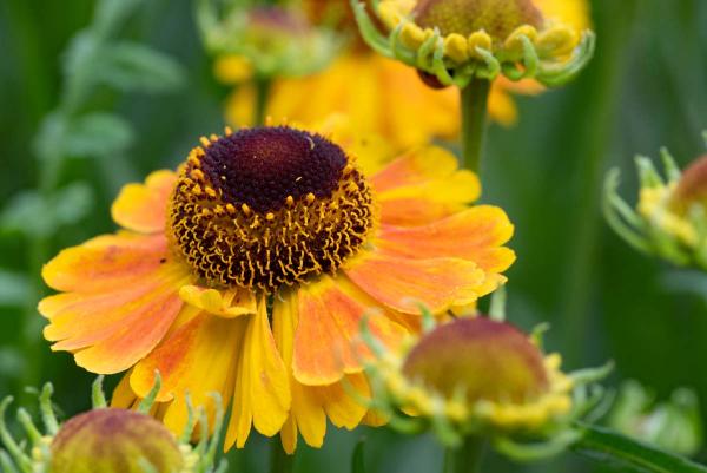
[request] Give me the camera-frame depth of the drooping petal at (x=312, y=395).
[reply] 22.5 cm
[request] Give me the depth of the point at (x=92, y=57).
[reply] 30.4 cm
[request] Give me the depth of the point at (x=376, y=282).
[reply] 23.8 cm
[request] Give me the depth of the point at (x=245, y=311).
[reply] 23.0 cm
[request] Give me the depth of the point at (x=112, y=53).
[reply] 30.6 cm
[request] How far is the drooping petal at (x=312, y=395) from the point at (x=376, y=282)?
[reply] 1.9 cm
